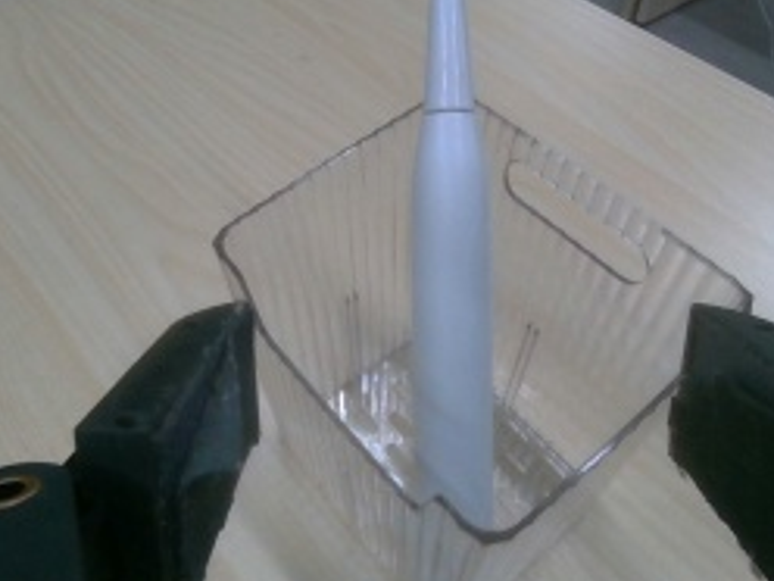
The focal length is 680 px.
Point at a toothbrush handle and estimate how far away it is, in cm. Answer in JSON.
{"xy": [454, 282], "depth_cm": 19.0}
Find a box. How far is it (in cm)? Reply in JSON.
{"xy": [329, 223], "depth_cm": 21.1}
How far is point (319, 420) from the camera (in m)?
0.181
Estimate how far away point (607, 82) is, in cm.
42.7
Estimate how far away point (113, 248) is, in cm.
31.7
